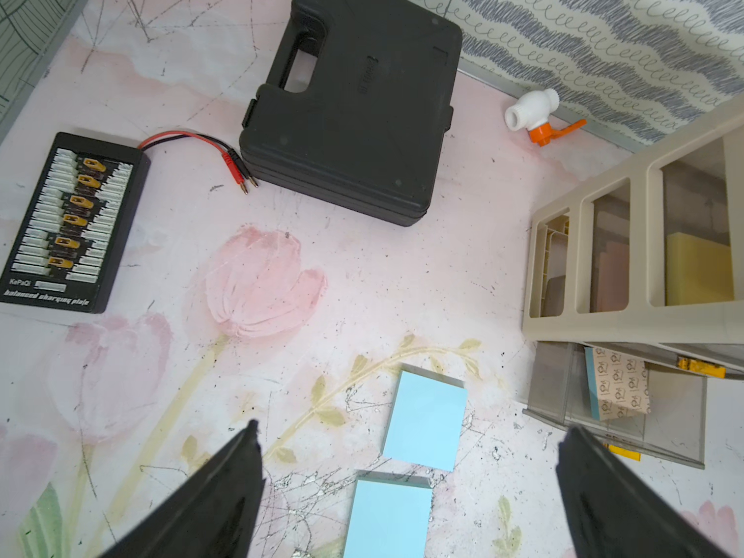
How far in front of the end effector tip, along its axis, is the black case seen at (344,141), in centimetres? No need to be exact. 27
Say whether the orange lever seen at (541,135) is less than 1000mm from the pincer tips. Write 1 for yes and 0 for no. 1
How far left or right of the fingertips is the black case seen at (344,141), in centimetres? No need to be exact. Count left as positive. 6
